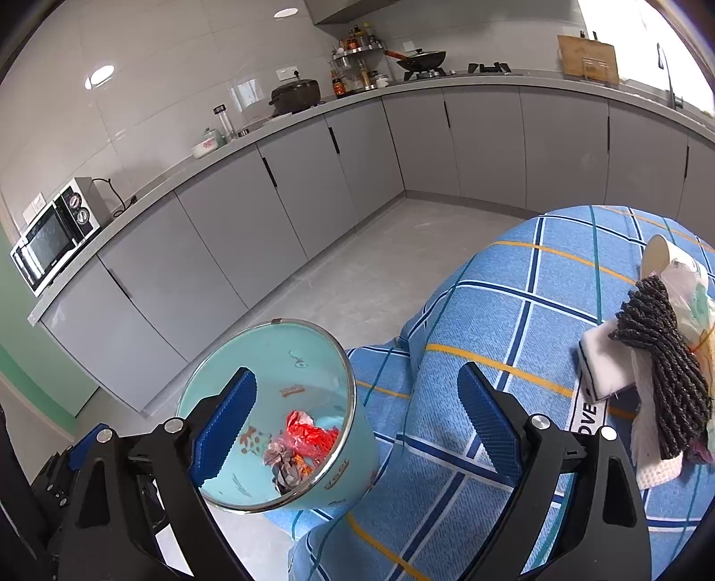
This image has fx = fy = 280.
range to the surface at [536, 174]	1033 millimeters
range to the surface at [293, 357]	350 millimeters
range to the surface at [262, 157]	1029 millimeters
